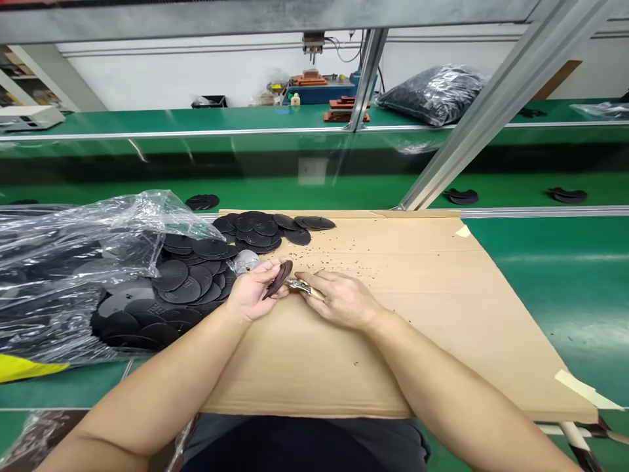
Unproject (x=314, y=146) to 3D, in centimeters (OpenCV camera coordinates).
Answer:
(-1.0, -95.7, 165.8)

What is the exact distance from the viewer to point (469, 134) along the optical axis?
31.7 centimetres

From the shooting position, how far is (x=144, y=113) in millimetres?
1801

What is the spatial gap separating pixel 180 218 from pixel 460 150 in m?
0.495

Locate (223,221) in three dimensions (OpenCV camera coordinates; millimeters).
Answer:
(-203, -43, 436)

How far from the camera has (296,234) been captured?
44.4cm

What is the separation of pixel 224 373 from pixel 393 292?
30.6 centimetres

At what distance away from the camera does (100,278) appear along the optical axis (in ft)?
0.811

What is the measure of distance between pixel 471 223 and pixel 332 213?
30.9 centimetres

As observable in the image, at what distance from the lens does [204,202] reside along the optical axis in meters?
0.499

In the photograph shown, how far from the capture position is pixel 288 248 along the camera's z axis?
1.386 feet

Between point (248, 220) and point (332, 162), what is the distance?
47.75 inches

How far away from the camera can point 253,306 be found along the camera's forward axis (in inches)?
11.27

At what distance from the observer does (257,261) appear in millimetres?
383

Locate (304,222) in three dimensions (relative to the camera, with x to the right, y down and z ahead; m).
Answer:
(-0.024, -0.041, 0.463)

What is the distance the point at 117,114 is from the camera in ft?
5.708
